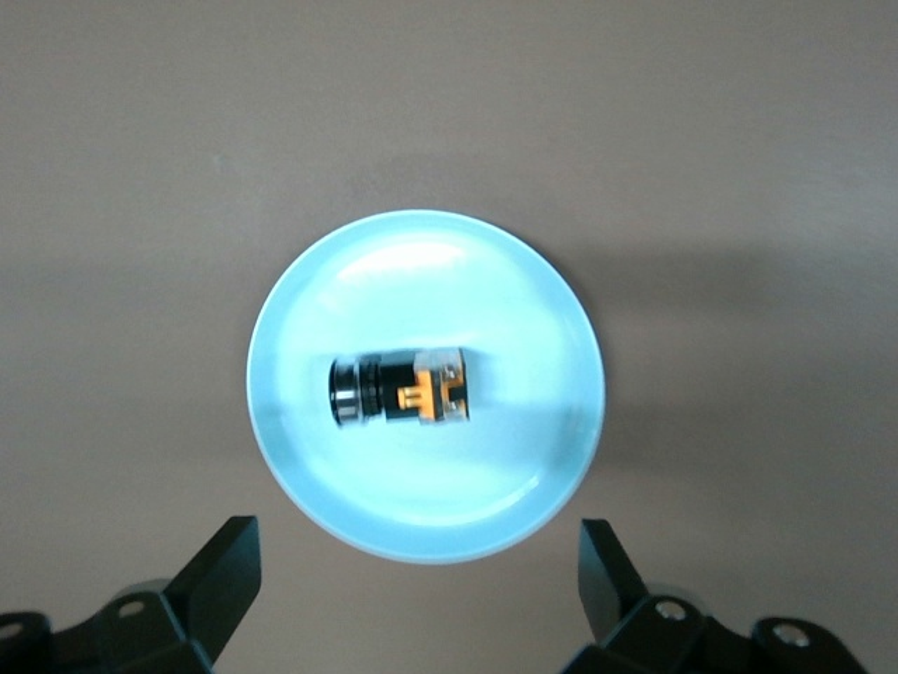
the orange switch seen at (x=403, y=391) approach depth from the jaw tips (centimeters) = 9.6
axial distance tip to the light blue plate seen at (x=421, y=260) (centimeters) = 11.8
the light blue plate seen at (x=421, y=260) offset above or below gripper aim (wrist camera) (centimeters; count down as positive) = -9.4
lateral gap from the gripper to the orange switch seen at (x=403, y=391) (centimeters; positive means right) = -1.3
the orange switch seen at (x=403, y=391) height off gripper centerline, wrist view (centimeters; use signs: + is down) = -3.1
